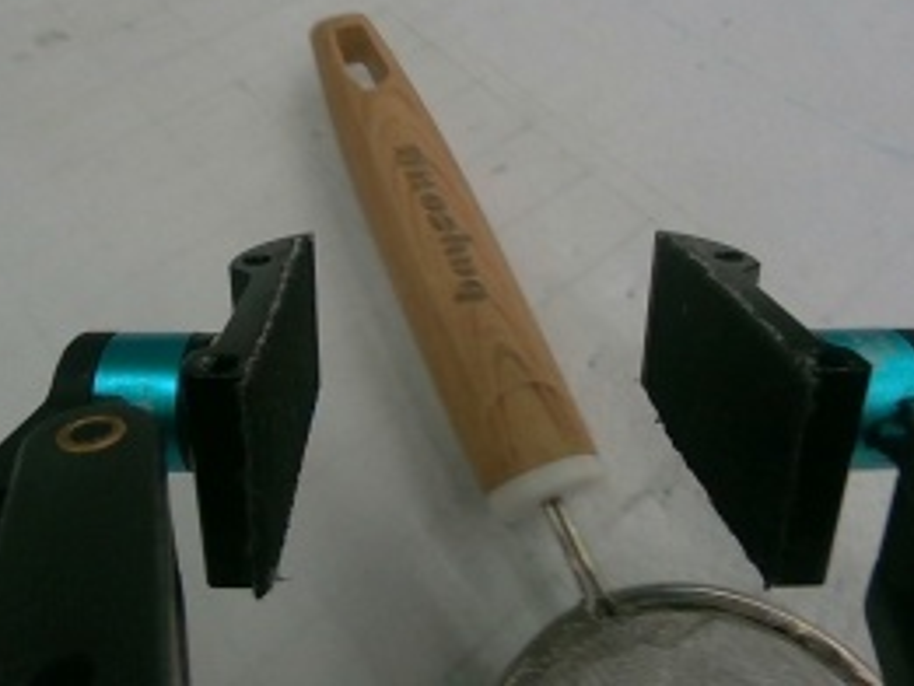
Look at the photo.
1. 10 mm of clearance, enough for the wooden handle?
no
2. Give a pixel on the small strainer, and its distance along the optical axis in millimeters.
[688, 642], 92 mm
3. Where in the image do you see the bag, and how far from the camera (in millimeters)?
I can't see the bag here.
